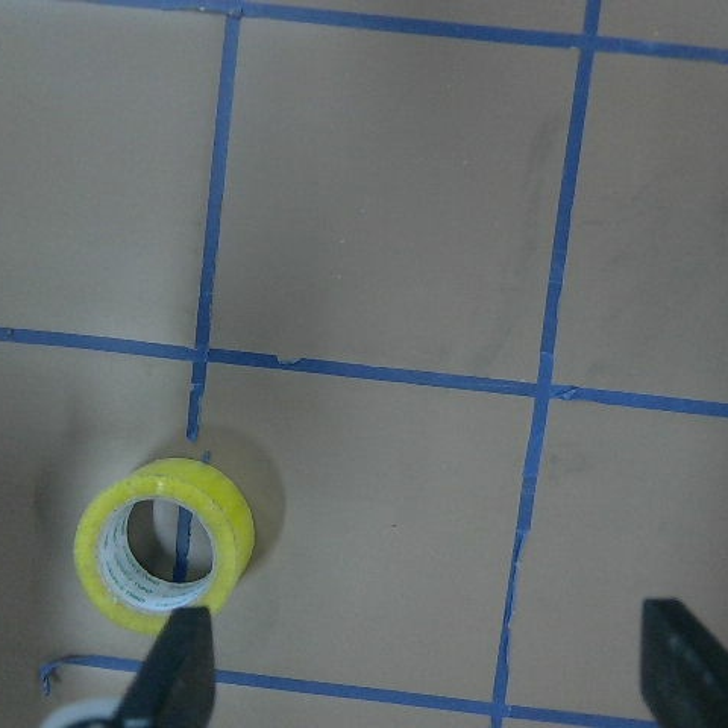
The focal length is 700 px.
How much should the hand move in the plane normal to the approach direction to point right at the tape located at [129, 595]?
Move 17.8 centimeters to the left and 13.0 centimeters down.
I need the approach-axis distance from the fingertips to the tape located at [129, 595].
About 30.3 centimeters along the axis.
